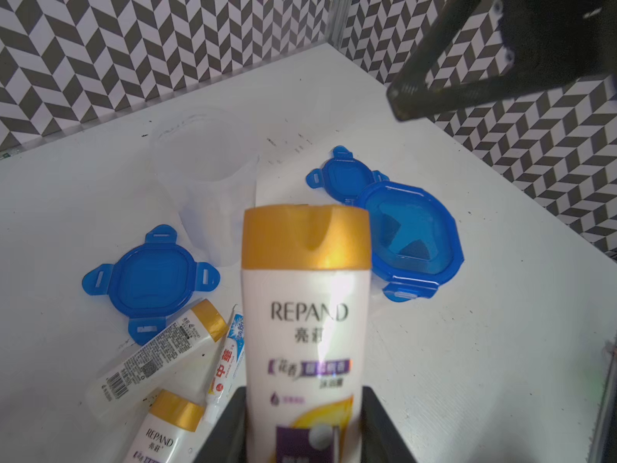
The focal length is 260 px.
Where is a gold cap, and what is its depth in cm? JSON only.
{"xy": [172, 409], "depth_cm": 21.9}
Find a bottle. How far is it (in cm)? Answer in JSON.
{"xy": [309, 406], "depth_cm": 7.8}
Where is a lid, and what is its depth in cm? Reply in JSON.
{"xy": [344, 176], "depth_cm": 39.9}
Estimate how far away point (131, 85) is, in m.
0.40
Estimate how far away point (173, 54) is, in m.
0.42
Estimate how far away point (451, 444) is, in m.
0.26
